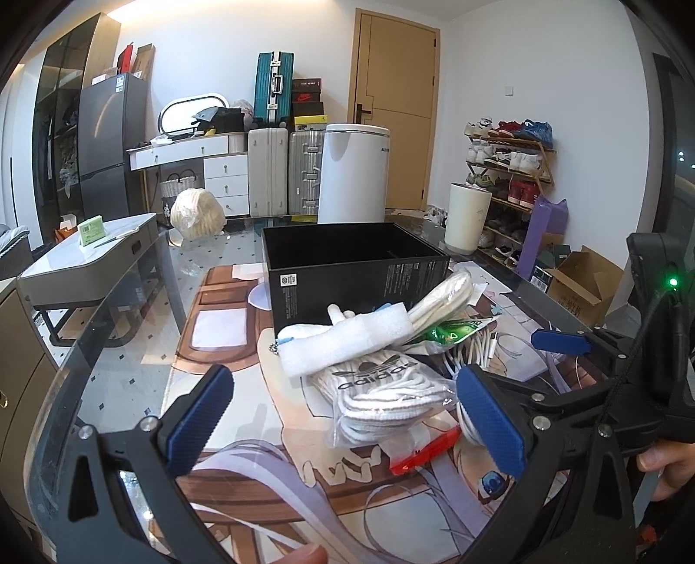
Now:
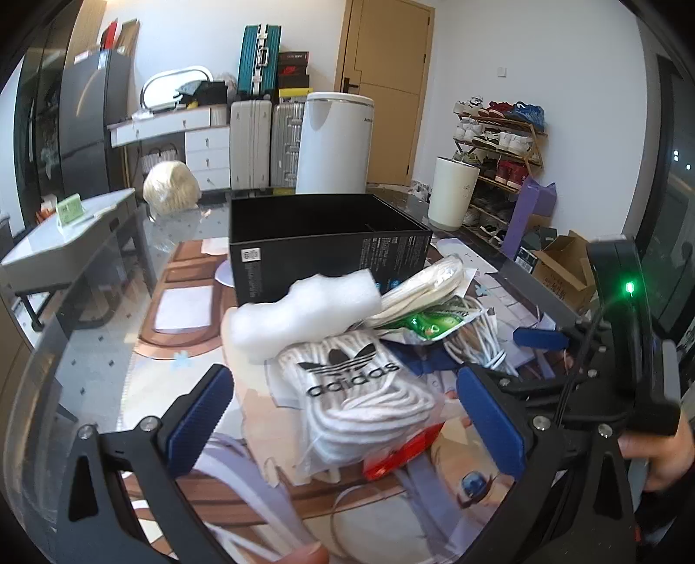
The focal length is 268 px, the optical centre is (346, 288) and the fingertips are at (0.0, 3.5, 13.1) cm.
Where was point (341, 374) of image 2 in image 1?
[368, 375]
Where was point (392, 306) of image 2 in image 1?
[414, 323]
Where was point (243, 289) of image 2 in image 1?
[281, 311]
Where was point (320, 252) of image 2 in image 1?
[350, 277]
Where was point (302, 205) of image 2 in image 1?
[330, 234]
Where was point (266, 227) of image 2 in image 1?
[299, 255]
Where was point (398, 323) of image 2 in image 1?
[421, 337]
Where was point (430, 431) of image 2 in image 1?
[452, 434]
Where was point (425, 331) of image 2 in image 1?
[445, 339]
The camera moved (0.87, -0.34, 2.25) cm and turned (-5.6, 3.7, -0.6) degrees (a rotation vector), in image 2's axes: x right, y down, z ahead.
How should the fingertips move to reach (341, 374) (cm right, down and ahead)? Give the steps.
In image 1: (368, 375)
Lens distortion: too large to triangulate
Estimated depth ~ 12.9 cm
Right of the camera ~ -0.3 cm
Down from the camera ~ 4.3 cm
Offset = (right, down, depth) - fingertips = (-0.3, 4.3, 12.9) - (0.0, 3.5, 13.1) = (-0.3, 0.8, -0.2) cm
Would the fingertips close on that exact spot? yes
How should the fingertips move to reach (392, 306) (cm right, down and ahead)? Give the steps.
In image 1: (414, 323)
Lens distortion: small
Corrected for the turn = (414, 323) rotated by (5.6, -3.7, 0.6) degrees = (395, 297)
Parallax in y = 297 - 306 = -9 px, too small to triangulate
Estimated depth ~ 17.2 cm
Right of the camera = (x - centre x) * depth / focal length = (392 - 346) * 17.2 / 268 = 3.0 cm
Down from the camera = (y - centre y) * depth / focal length = (306 - 288) * 17.2 / 268 = 1.2 cm
Offset = (right, down, depth) - fingertips = (3.0, 1.2, 17.2) - (0.0, 3.5, 13.1) = (3.0, -2.3, 4.1) cm
Would the fingertips close on that exact spot? no
